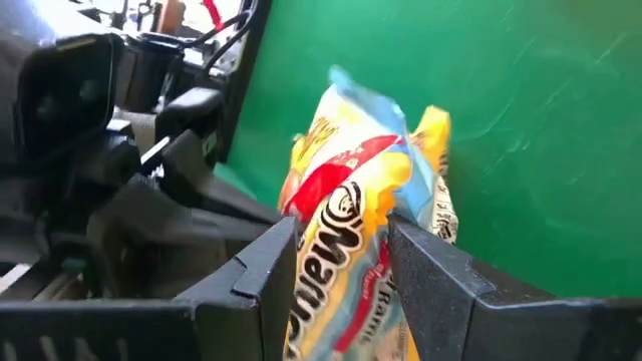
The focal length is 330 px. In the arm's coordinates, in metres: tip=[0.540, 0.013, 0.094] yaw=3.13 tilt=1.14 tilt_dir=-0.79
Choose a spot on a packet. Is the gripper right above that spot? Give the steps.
Packet: at (362, 175)
Spot straight below the gripper: (365, 238)
Gap right in the image ~ 0.001 m
Gap up in the image ~ 0.023 m
Image right, in the arm's axes = (cos(yaw), sin(yaw)) = (cos(3.13), sin(3.13)) = (-1.000, 0.012)
Image up, in the arm's axes = (-sin(yaw), cos(yaw)) = (-0.012, -1.000)
Move = gap right * image right + gap up * image up = 0.001 * (-1.000, 0.012) + 0.023 * (-0.012, -1.000) = (-0.001, -0.023) m
Goal = tip + move = (0.540, 0.013) + (-0.001, -0.023) = (0.539, -0.010) m
Distance to move = sqrt((-0.001)**2 + (-0.023)**2) = 0.023 m
Lined up (within 0.02 m)? 0.023 >= 0.02, so no
